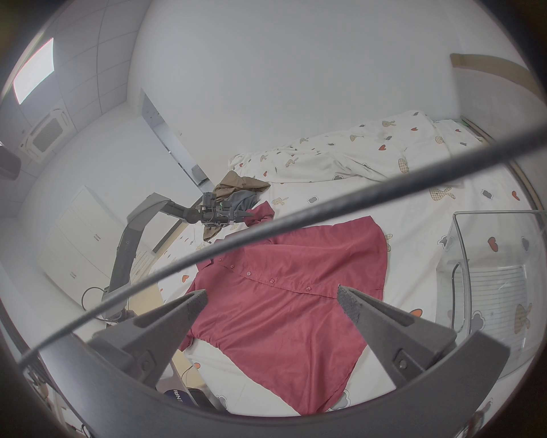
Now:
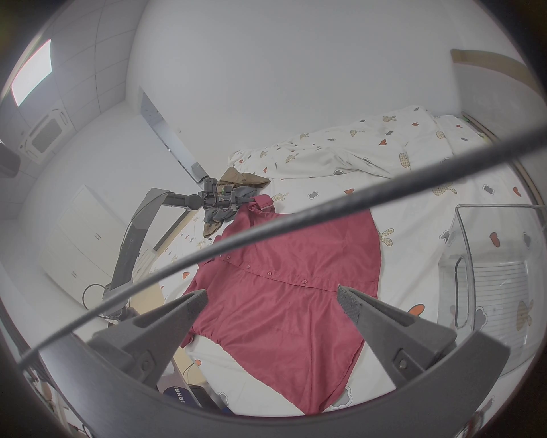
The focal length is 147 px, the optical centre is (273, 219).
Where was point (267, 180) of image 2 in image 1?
[267, 184]
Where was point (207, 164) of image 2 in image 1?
[207, 167]
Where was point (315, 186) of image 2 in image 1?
[314, 191]
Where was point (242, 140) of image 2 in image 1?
[242, 144]
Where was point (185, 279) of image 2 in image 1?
[184, 282]
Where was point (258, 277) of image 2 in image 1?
[260, 283]
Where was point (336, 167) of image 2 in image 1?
[336, 172]
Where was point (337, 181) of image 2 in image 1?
[336, 186]
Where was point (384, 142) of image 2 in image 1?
[383, 147]
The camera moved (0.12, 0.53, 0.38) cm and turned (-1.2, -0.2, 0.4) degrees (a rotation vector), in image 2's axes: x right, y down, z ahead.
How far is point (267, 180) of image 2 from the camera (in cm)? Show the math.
Same point in image 1: (267, 184)
Lens distortion: small
Without the rotation = (267, 184) rotated by (1.2, 0.2, -0.4) degrees = (267, 181)
Disparity in y = 181 - 180 = 1 px, too small to triangulate
Estimated depth ≈ 87.7 cm
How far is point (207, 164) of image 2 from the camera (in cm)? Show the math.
Same point in image 1: (207, 167)
Lens distortion: too large to triangulate
Estimated depth ≈ 204.2 cm
